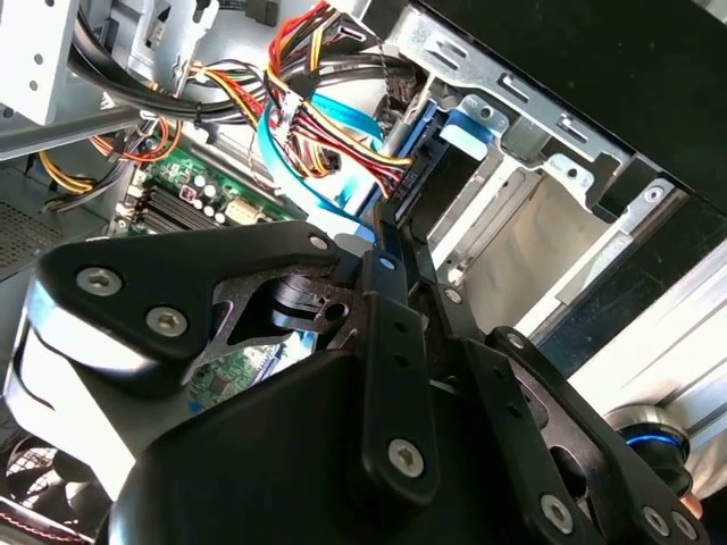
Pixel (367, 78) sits 23 cm from the camera.
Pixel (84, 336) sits 7 cm from the camera.
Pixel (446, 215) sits 17 cm from the camera.
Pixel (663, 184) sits 14 cm from the camera.
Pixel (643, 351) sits 35 cm from the camera.
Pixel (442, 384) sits 10 cm from the camera.
